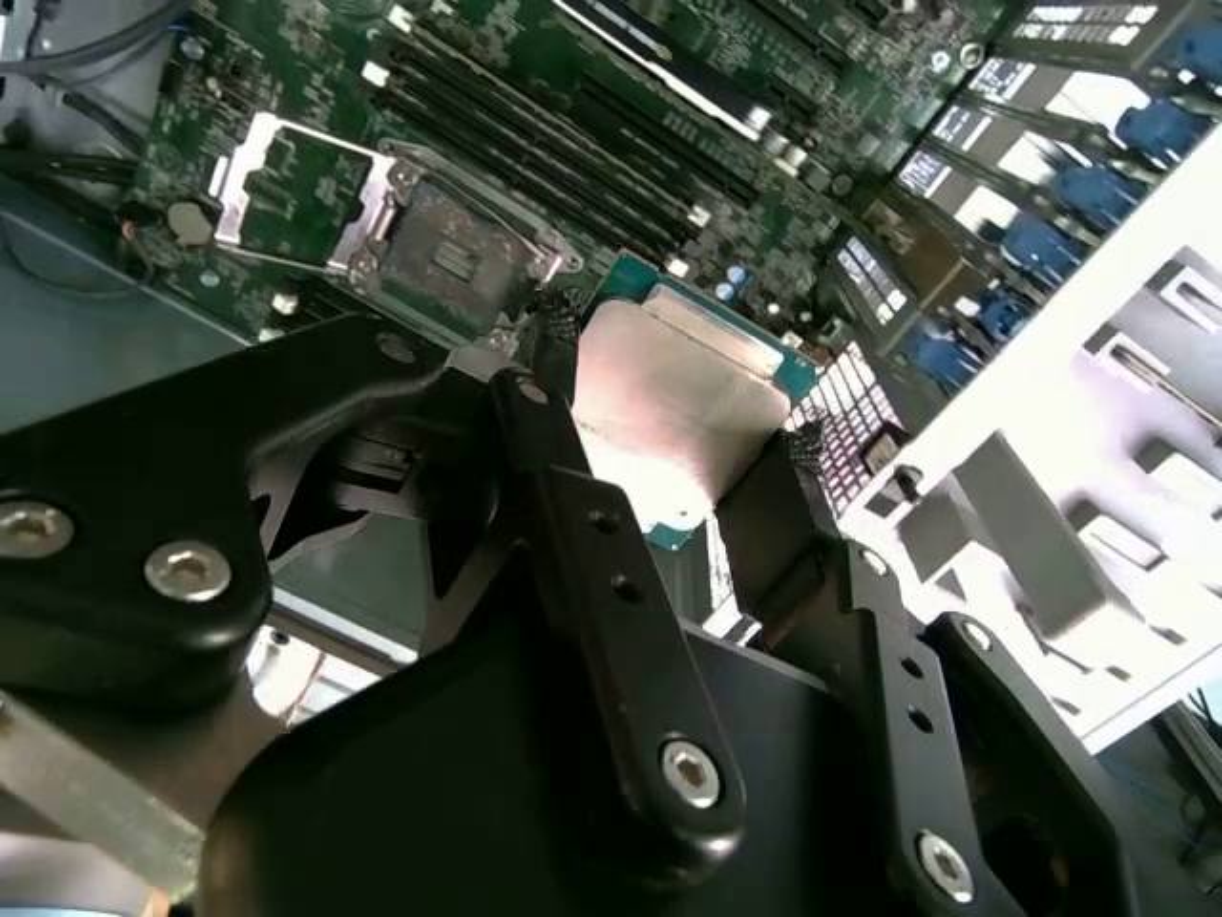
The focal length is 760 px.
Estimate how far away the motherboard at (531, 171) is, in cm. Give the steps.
Physical size ≈ 33.5 cm
Endpoints: (138, 171), (886, 171)
Apparent size = 886 − 138 = 748 px
Depth = focal length × physical size / apparent size = 760 × 33.5 / 748 = 34.0 cm
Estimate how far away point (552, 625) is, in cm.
7.6
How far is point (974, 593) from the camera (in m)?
0.455
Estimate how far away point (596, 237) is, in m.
0.343
